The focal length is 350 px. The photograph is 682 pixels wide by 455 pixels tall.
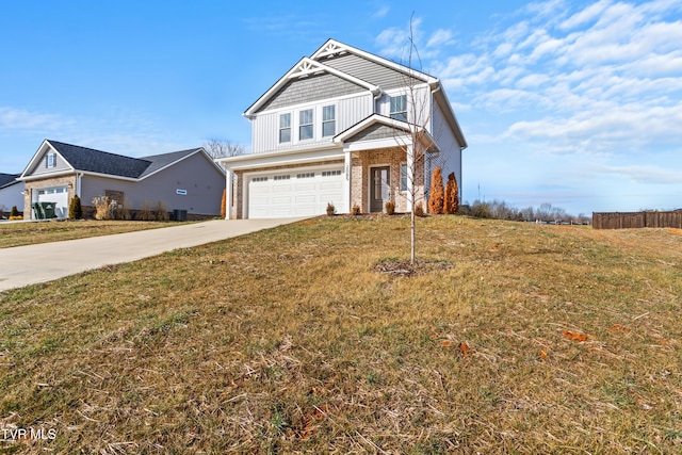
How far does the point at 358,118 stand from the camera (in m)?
15.7

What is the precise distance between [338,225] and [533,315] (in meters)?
7.54

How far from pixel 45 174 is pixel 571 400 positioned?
3000 centimetres

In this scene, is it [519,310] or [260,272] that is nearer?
[519,310]

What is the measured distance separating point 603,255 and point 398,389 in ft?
22.0

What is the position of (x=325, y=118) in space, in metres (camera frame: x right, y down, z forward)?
(-0.74, -5.19, 16.48)

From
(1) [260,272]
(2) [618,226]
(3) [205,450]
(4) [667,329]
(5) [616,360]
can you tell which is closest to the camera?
(3) [205,450]

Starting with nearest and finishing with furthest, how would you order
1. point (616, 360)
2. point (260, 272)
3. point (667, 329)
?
1. point (616, 360)
2. point (667, 329)
3. point (260, 272)

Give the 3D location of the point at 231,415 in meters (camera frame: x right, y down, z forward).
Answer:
(-0.78, 1.35, 2.48)

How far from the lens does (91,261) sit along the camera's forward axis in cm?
725

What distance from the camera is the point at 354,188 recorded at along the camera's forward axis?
14031 millimetres

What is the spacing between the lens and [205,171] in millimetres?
27516

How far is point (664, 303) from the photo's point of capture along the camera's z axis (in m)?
4.38

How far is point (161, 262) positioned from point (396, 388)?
18.4 feet

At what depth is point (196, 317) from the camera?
3.98 m

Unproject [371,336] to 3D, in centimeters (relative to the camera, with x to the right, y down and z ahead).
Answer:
(31, 110, 348)

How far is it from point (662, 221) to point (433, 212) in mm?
10071

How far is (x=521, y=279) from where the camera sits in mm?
5035

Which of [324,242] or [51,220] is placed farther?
[51,220]

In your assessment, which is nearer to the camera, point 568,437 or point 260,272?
point 568,437

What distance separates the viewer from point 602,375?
2.81 metres

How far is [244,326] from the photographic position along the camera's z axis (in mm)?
3742

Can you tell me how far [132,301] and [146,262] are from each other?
243cm
